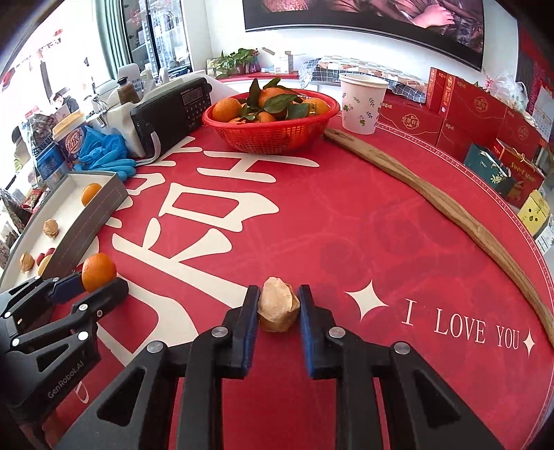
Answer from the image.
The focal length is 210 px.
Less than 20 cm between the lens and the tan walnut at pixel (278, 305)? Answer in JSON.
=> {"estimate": true}
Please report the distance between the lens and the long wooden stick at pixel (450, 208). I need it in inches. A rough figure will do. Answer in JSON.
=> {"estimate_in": 6}
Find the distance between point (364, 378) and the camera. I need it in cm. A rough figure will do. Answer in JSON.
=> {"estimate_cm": 5}
